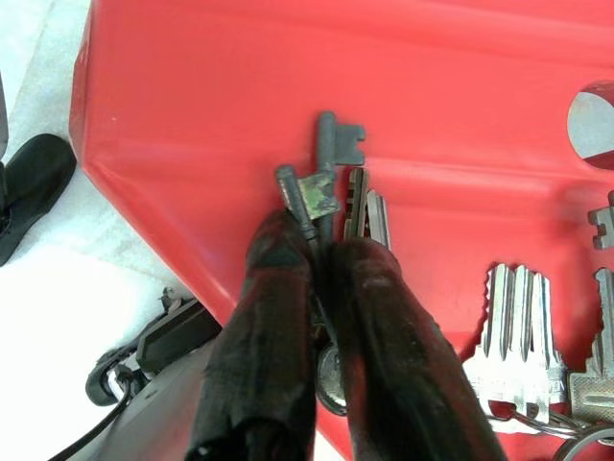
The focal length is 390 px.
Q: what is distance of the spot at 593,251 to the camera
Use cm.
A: 12.2 centimetres
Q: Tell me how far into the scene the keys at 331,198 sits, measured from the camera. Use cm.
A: 10.3 centimetres
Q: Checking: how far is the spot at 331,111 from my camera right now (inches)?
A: 4.4 inches
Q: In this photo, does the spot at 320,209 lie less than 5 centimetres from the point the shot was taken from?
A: no
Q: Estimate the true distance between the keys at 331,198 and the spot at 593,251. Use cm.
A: 8.8 centimetres
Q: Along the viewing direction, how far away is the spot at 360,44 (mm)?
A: 115 millimetres
